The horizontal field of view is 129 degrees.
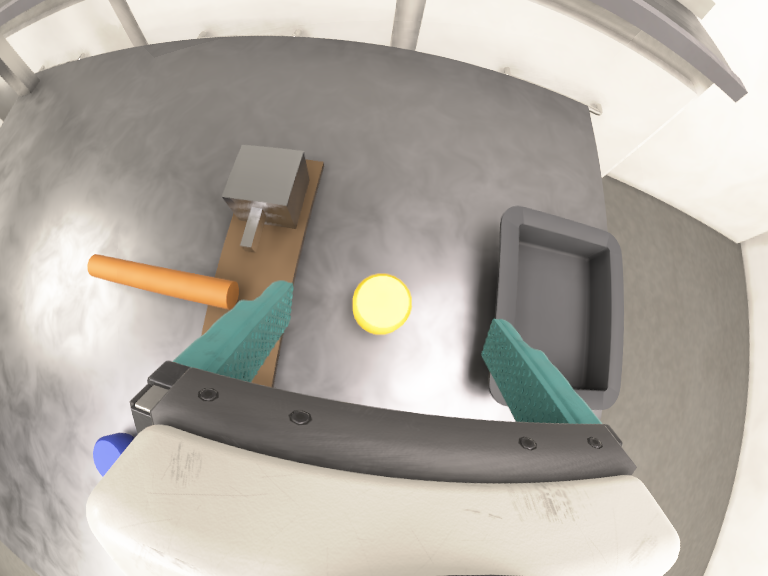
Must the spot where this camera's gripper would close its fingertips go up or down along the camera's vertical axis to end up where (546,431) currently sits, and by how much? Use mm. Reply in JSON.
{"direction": "down", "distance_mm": 17}

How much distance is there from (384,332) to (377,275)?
0.055 m

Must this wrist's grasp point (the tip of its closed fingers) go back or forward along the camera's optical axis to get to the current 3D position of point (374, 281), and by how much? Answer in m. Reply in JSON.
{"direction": "forward", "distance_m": 0.141}

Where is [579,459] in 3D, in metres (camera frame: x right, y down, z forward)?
(0.045, 0.039, 0.062)

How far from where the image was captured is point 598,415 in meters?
0.359

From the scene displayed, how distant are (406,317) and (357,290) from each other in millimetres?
53

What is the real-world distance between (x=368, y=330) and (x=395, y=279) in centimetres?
5.7

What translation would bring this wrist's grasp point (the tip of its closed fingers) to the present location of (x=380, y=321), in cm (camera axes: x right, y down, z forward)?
(-0.7, 1.3, 13.3)

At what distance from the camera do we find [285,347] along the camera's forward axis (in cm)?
34.7

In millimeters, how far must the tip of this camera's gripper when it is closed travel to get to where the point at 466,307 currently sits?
209

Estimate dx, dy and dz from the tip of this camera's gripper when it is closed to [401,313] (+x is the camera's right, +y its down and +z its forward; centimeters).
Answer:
(1.2, 0.6, 13.6)

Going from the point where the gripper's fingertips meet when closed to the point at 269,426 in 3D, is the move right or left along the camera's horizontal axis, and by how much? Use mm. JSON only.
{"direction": "left", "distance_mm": 26}

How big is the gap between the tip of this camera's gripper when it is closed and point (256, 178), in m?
0.221

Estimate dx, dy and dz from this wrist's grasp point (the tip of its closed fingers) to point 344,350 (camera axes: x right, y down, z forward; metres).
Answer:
(-0.046, 0.047, 0.167)

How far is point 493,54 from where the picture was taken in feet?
2.038

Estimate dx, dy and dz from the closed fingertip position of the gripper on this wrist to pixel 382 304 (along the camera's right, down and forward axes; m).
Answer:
(-0.005, -0.003, 0.137)

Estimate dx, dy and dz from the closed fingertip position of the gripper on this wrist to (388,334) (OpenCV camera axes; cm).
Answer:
(0.1, 3.1, 17.5)

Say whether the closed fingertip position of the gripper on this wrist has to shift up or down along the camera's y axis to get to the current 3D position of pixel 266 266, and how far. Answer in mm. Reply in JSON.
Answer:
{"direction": "up", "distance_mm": 42}

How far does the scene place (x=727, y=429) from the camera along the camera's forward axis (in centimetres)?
119.3

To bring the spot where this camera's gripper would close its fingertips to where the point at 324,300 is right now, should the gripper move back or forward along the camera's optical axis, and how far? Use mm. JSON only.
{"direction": "forward", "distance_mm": 177}
